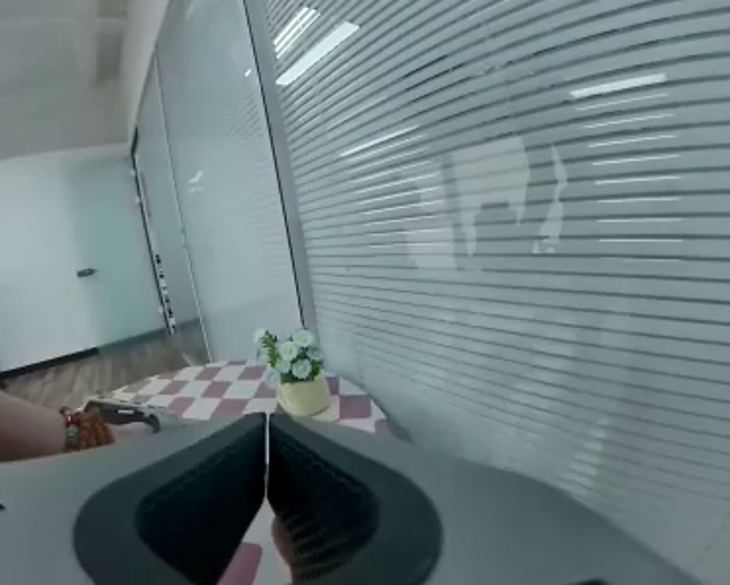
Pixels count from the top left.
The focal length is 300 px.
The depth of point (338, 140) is 57.5 cm.
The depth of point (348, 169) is 58.3 cm.
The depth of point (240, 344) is 123.7 cm.
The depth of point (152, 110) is 146.9 cm.
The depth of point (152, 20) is 105.4 cm.
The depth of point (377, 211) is 56.6 cm.
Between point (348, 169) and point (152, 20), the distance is 186.2 cm.
